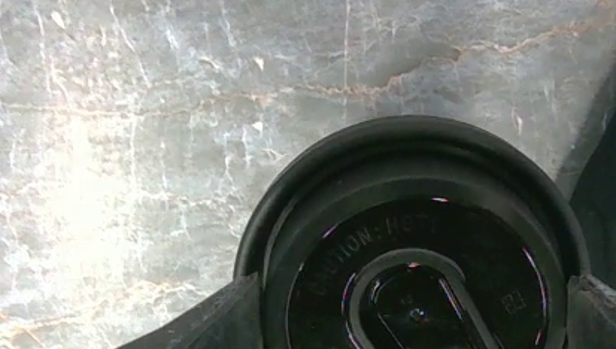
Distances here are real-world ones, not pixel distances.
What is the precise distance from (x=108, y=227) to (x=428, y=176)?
171 millimetres

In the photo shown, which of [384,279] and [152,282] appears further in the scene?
[152,282]

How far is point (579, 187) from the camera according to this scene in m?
0.248

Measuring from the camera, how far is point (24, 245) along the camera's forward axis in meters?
0.276

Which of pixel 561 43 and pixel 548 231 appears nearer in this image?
pixel 548 231

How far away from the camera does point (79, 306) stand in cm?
28.0

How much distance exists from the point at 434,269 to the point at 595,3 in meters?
0.161

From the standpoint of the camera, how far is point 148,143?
0.265 meters

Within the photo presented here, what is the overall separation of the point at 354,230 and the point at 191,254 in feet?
0.472

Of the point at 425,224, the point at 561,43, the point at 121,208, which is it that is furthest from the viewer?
the point at 121,208

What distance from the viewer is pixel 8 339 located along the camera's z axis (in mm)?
284

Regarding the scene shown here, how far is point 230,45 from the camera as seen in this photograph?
25.6cm

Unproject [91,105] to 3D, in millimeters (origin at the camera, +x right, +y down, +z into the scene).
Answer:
(-79, -26, 263)

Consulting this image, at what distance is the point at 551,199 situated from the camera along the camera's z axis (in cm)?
14.9

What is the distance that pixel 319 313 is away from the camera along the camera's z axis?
0.150m

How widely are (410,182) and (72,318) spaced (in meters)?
0.193

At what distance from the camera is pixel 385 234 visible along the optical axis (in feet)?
0.469

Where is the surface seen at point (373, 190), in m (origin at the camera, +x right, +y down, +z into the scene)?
(0.015, 0.003, 0.140)

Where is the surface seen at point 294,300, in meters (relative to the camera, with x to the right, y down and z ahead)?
(-0.003, 0.029, 0.150)

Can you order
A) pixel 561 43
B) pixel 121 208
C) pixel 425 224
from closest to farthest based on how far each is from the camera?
pixel 425 224
pixel 561 43
pixel 121 208

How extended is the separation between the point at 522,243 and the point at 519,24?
136 millimetres

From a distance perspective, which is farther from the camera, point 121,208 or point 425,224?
point 121,208

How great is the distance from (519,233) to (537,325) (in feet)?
0.080
